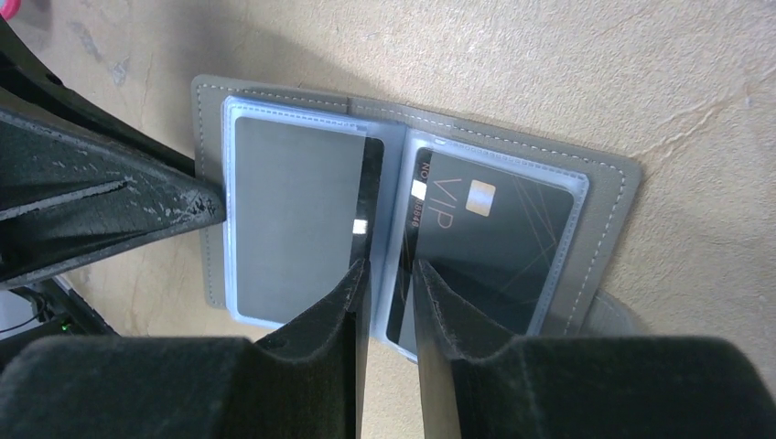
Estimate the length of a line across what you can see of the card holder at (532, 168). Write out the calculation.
True size: about 9.5 cm
Opposite edges: (373, 335), (420, 111)
Size in the image = sqrt((420 - 373)^2 + (335 - 111)^2) = 229 px
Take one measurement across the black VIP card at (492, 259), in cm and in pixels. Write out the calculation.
True size: about 5.2 cm
Opposite edges: (403, 244), (550, 270)
Size in the image = sqrt((550 - 403)^2 + (270 - 244)^2) = 149 px
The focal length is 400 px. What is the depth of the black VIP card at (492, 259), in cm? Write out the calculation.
Distance = focal length * true size / size in the image = 400 * 5.2 / 149 = 14.0 cm
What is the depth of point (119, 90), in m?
0.249
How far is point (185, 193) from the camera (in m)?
0.148
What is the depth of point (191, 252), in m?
0.256
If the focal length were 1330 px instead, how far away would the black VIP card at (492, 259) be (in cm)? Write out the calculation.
Distance = focal length * true size / size in the image = 1330 * 5.2 / 149 = 46.4 cm
